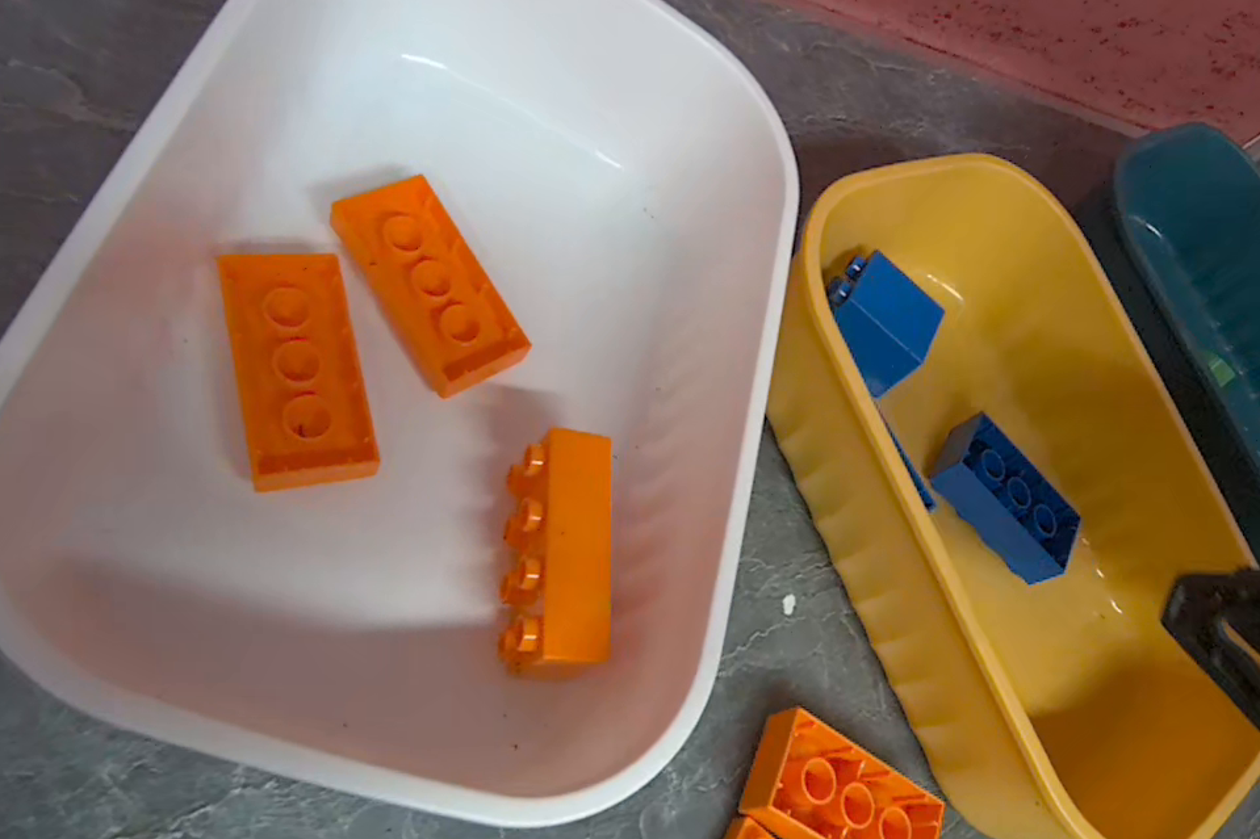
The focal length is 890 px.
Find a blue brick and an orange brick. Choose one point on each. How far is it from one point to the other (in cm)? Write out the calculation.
Blue brick: at (986, 478), depth ≈ 36.2 cm
Orange brick: at (451, 319), depth ≈ 27.8 cm
Difference in the image plane ≈ 19.7 cm
Depth difference = 36.2 − 27.8 = 8.4 cm
Total distance = √(difference in the image plane² + depth difference²) = √(19.7² + 8.4²) = 21.4 cm
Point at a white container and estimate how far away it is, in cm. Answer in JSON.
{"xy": [276, 632], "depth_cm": 23.5}
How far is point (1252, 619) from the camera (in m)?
0.224
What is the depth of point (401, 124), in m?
0.304
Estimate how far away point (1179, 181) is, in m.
0.503
